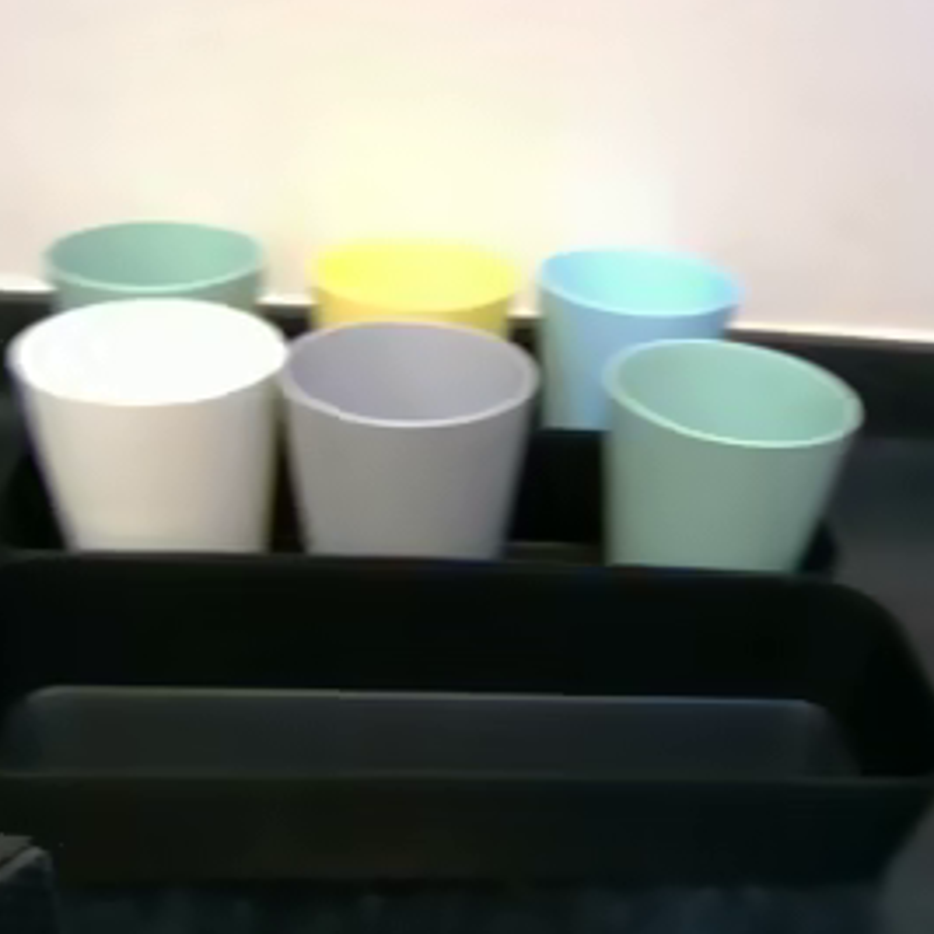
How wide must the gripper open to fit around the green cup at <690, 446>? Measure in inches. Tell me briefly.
Around 2.7 in, I'd say.
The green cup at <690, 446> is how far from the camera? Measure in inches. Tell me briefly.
Looks like 12.8 in.
